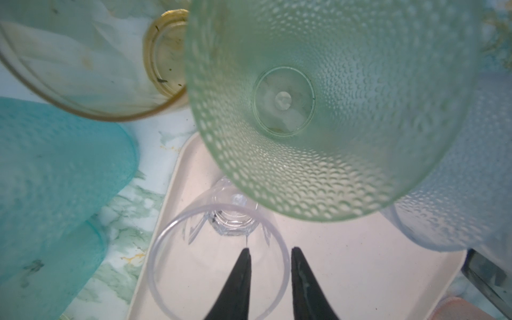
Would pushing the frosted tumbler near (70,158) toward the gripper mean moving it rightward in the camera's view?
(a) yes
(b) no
a
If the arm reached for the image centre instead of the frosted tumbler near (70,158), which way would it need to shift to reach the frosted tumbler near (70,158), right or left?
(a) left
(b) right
a
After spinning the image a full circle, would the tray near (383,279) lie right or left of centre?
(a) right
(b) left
a
